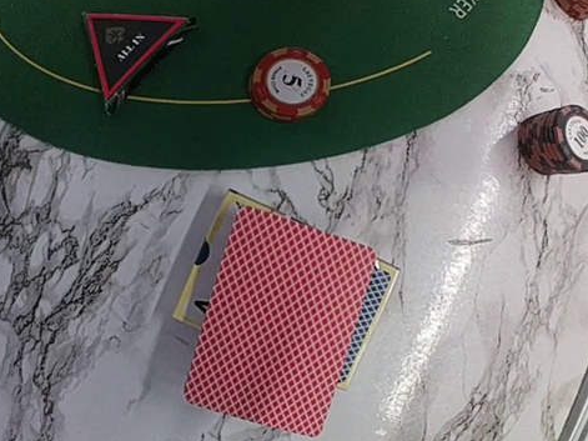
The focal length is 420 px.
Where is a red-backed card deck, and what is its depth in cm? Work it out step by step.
Location: (292, 281)
Edge pixels: (249, 419), (309, 227)
Apparent size = √((309 − 249)² + (419 − 227)²) = 201 px
Physical size ≈ 8.7 cm
Depth = focal length × physical size ÷ apparent size = 420 × 8.7 ÷ 201 = 18.2 cm
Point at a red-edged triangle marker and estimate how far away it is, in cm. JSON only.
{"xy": [129, 44], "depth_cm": 18.7}
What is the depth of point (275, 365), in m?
0.176
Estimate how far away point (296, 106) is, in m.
0.201
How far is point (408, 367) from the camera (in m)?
0.223
